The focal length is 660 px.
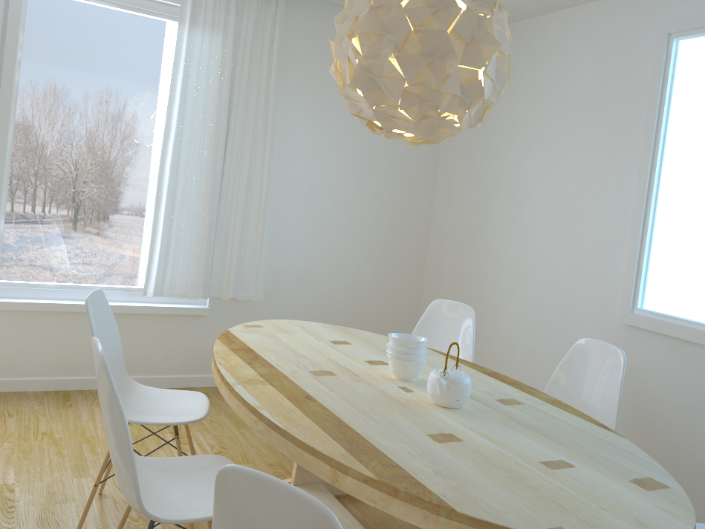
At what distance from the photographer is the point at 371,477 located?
5.24ft

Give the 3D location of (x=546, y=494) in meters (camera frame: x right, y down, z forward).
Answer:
(0.46, 0.55, 1.63)

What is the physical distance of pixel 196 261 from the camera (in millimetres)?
4211

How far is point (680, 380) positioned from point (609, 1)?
2120 millimetres

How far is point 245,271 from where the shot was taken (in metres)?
4.41

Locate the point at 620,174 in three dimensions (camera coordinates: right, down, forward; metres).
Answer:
(1.47, -0.50, 3.60)

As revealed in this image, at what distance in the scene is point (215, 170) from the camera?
4205mm

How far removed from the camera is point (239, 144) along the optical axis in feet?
14.0

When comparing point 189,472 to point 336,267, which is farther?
point 336,267

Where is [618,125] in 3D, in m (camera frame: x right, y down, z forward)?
(1.47, -0.77, 3.62)

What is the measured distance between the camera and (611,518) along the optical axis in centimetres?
154

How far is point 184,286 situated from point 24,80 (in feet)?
5.08

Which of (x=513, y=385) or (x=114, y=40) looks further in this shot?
(x=114, y=40)

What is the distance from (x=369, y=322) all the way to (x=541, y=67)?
219 centimetres

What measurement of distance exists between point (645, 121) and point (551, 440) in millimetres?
2100

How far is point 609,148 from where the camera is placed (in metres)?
3.67

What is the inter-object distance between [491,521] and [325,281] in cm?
341

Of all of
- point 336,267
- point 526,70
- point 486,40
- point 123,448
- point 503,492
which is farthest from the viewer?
point 336,267

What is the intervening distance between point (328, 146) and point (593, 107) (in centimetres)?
179

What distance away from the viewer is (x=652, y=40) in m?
3.45

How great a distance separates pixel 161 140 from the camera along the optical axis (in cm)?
420

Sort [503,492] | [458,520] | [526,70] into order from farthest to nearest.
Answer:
[526,70] → [503,492] → [458,520]

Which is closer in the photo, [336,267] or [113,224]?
[113,224]
